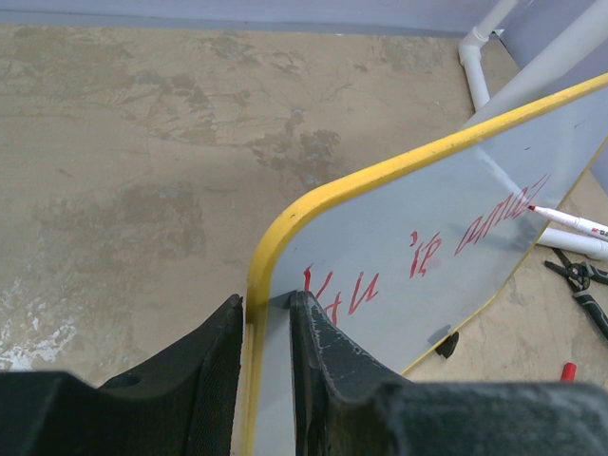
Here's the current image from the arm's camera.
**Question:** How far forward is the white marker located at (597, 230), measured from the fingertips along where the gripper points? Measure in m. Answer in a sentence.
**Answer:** For the fingertips to be even with the white marker located at (597, 230), the arm must advance 0.109 m.

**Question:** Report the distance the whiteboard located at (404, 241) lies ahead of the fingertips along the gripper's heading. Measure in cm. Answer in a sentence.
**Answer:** Looking down the gripper's axis, the fingertips are behind the whiteboard located at (404, 241) by 4.1 cm.

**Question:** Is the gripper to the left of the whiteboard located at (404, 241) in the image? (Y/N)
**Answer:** Y

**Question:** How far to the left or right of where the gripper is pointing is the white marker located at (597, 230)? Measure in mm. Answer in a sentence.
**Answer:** To be in line with the white marker located at (597, 230), the fingertips should slide 222 mm right.

